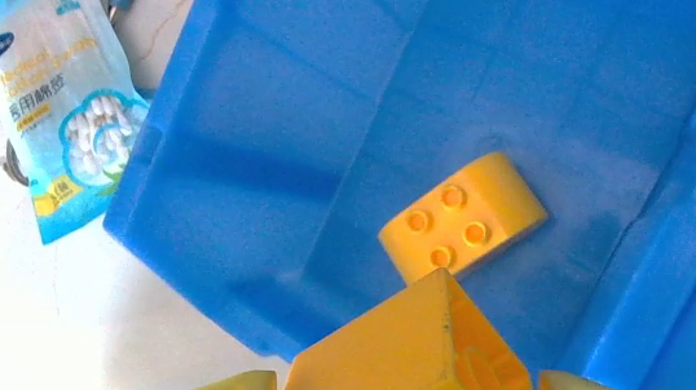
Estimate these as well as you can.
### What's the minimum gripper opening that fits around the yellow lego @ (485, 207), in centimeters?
about 3.2 cm

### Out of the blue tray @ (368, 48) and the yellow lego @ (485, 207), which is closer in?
the yellow lego

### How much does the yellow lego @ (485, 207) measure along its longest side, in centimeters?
about 6.0 cm

